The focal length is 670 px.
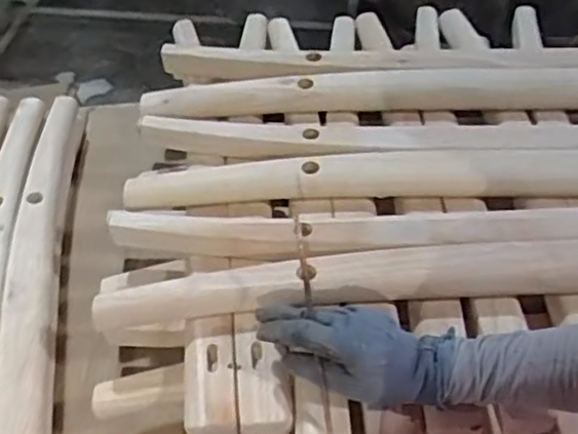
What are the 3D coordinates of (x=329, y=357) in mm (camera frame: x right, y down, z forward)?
(31, 110, 519)

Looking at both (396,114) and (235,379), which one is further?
(396,114)

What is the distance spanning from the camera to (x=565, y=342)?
1.601 ft

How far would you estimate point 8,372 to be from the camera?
0.612 m

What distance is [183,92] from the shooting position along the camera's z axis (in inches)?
30.72

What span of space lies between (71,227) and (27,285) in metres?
0.141

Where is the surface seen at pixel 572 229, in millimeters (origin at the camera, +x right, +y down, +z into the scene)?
(261, 12, 620)

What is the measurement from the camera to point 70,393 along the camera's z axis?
67.0cm

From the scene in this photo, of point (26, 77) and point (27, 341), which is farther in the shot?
point (26, 77)

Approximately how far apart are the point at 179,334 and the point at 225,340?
76 millimetres

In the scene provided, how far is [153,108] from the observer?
77.4 cm

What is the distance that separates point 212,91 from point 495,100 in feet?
1.075

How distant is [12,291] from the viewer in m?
0.682

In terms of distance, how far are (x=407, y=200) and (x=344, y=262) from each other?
0.129 m

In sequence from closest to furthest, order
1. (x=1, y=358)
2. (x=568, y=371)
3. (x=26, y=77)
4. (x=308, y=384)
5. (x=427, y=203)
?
(x=568, y=371)
(x=308, y=384)
(x=1, y=358)
(x=427, y=203)
(x=26, y=77)

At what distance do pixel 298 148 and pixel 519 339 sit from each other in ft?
1.055

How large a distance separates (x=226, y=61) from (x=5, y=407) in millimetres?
470

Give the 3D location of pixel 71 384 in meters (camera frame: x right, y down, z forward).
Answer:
(-0.225, 0.173, 0.677)

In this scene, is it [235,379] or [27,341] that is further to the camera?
[27,341]

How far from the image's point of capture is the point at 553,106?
0.781 meters

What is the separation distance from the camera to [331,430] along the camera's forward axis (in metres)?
0.526

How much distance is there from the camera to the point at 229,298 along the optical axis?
0.592 meters

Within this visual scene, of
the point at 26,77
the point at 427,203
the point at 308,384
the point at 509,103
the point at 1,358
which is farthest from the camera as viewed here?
the point at 26,77
